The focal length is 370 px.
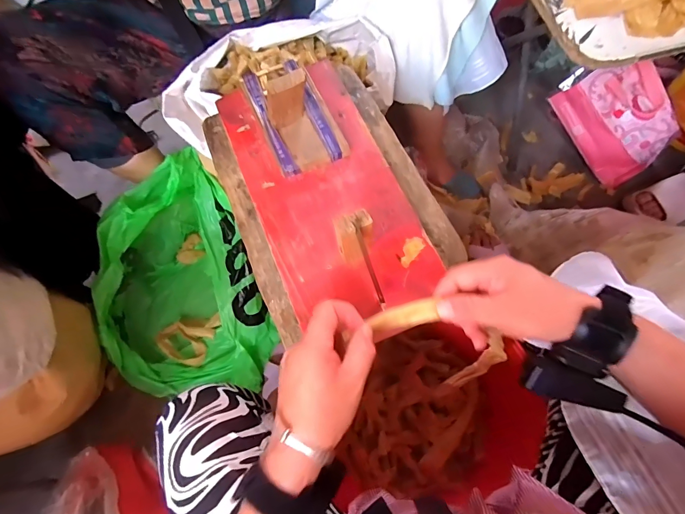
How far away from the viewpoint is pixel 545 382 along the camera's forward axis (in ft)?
0.959

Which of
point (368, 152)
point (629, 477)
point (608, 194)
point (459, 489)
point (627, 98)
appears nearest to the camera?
point (629, 477)

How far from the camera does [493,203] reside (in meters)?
0.855

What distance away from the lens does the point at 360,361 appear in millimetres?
289

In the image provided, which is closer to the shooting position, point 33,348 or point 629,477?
point 629,477

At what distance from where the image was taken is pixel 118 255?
2.397ft

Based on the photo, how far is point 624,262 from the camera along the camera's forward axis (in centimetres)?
62.5

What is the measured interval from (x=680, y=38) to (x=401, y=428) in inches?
24.88

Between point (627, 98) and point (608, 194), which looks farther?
point (608, 194)

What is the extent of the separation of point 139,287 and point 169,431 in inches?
23.50

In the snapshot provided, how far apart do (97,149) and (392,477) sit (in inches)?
28.88

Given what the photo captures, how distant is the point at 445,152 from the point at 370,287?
0.584m

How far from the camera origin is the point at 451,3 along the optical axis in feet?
1.816

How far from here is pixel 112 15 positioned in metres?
0.592

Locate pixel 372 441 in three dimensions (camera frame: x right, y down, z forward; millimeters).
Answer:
(46, 286, 573)

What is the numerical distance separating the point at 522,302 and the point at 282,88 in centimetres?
30.9

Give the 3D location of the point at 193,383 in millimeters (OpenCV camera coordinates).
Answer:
(-320, 272, 792)

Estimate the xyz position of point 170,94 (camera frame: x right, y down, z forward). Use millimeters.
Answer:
(-310, -293, 666)

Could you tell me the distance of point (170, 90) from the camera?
0.662 meters

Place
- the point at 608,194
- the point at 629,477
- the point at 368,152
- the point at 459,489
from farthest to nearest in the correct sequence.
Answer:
the point at 608,194 → the point at 459,489 → the point at 368,152 → the point at 629,477

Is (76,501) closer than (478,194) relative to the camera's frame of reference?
Yes

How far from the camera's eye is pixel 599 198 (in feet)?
2.921

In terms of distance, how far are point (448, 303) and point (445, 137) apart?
65.6 centimetres
